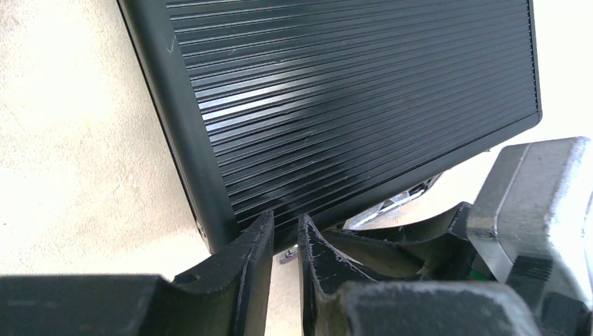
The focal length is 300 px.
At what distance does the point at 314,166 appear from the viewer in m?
0.16

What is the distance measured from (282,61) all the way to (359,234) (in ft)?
0.39

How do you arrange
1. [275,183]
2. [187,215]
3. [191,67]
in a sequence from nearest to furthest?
[191,67] < [275,183] < [187,215]

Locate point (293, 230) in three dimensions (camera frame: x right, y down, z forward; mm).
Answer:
(-4, 31, 158)

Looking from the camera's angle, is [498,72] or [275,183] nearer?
[275,183]

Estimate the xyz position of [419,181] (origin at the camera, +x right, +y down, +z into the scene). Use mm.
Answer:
(79, 7, 199)

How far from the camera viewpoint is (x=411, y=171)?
0.635 ft

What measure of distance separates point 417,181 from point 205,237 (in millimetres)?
135

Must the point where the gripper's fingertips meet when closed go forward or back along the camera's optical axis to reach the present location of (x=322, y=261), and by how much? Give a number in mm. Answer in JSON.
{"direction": "back", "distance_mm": 61}

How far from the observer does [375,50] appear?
0.17 metres

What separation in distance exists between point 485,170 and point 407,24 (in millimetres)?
224

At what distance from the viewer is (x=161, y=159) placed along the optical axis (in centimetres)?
18.5

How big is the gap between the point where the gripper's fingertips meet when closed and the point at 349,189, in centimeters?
4.5

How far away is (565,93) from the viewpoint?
39.7cm

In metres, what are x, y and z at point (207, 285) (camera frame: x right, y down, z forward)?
(-0.021, 0.025, 0.066)

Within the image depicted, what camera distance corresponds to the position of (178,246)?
193 millimetres

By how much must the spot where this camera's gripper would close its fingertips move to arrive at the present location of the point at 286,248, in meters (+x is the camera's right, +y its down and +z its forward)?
(0.000, 0.017, 0.011)

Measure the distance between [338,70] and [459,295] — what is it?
14.9cm

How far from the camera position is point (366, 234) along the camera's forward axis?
19.6cm

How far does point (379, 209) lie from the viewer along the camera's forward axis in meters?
0.26

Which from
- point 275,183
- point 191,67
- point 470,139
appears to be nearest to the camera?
point 191,67

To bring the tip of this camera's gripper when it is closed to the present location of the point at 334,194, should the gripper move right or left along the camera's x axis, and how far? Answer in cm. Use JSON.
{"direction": "right", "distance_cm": 2.7}

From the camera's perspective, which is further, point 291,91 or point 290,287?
point 290,287

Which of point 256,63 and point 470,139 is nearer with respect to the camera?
point 256,63

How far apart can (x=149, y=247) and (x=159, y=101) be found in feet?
0.33

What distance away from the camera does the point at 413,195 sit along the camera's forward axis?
0.28 metres

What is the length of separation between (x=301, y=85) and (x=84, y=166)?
0.13 metres
